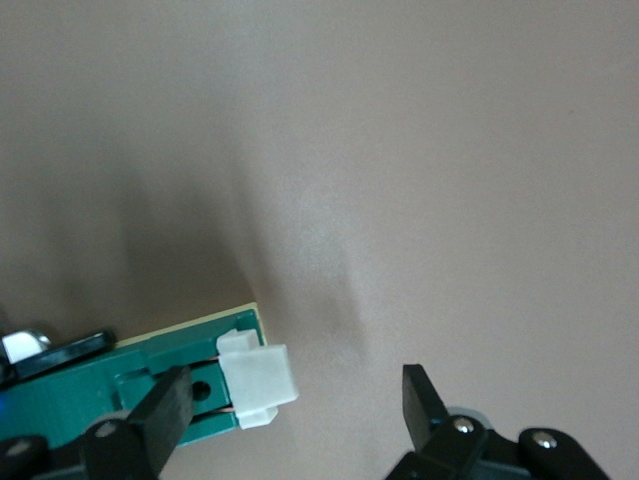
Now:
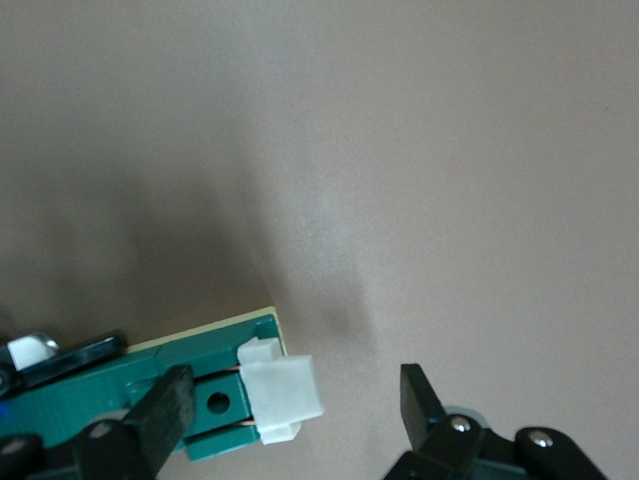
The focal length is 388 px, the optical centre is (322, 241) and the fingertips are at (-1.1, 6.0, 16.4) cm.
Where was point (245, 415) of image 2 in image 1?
[225, 402]
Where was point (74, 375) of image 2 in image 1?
[65, 368]
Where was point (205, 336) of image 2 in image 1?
[189, 330]
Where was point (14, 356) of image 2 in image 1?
[8, 350]
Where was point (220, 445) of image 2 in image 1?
[201, 431]
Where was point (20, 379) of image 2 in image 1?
[13, 372]
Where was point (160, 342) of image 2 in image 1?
[147, 337]
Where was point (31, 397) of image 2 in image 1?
[24, 389]
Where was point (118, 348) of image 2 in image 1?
[107, 343]
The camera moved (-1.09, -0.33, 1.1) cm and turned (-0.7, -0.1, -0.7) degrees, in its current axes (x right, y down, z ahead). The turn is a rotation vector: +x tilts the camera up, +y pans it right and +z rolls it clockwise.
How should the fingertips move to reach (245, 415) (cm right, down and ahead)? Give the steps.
Same point in image 1: (225, 402)
Lens distortion: small
With the camera's turn undone = (225, 402) rotated by (0.7, 0.1, 0.7) degrees = (224, 395)
Parallax in x = 224 - 245 = -21 px
Pixels from centre = 224 - 322 = -98 px
Depth = (focal length × move right - pixels from centre × move ahead) / parallax = (388 × (-1.09) - (-98) × 1.1) / (-21) = (-422.92 - (-107.8)) / (-21) = -315.12 / (-21) = 15.0 cm
Right of the camera = (x - centre x) × depth / focal length = (245 - 322) × 15.0 / 388 = -3.0 cm
Down from the camera = (y - centre y) × depth / focal length = (415 - 241) × 15.0 / 388 = 6.7 cm
Offset = (right, down, depth) - fingertips = (-3.0, 6.7, 15.0) - (-1.1, 6.0, 16.4) = (-1.9, 0.7, -1.4) cm
If I closed now, would that point be between the fingertips? yes
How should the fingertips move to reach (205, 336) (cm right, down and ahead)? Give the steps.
Same point in image 1: (189, 330)
Lens distortion: small
With the camera's turn undone = (189, 330) rotated by (0.7, 0.1, 0.7) degrees = (189, 323)
Parallax in x = 189 - 205 = -16 px
Pixels from centre = 189 - 322 = -133 px
Depth = (focal length × move right - pixels from centre × move ahead) / parallax = (388 × (-1.09) - (-133) × 1.1) / (-16) = (-422.92 - (-146.3)) / (-16) = -276.62 / (-16) = 17.3 cm
Right of the camera = (x - centre x) × depth / focal length = (205 - 322) × 17.3 / 388 = -5.2 cm
Down from the camera = (y - centre y) × depth / focal length = (336 - 241) × 17.3 / 388 = 4.2 cm
Offset = (right, down, depth) - fingertips = (-5.2, 4.2, 17.3) - (-1.1, 6.0, 16.4) = (-4.1, -1.8, 0.9) cm
If I closed now, would that point be between the fingertips? maybe
